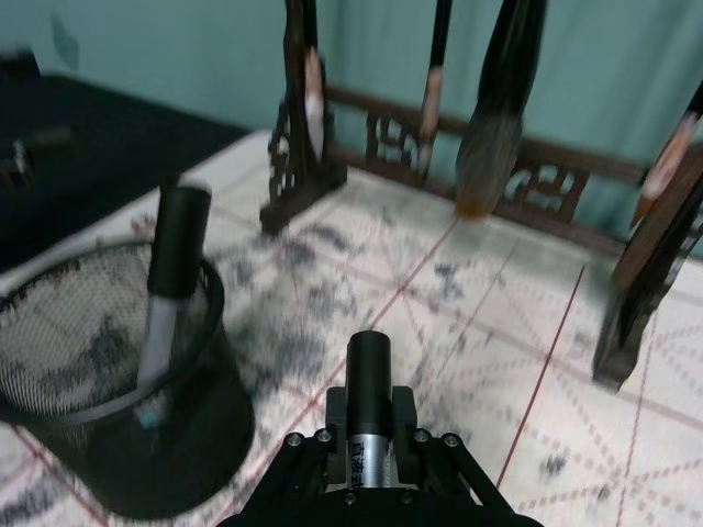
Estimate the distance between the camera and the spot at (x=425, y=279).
30.3 centimetres
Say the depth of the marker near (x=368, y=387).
16.2 centimetres
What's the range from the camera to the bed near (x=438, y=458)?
No bed in view
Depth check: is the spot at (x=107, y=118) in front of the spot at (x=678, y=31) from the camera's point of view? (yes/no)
No
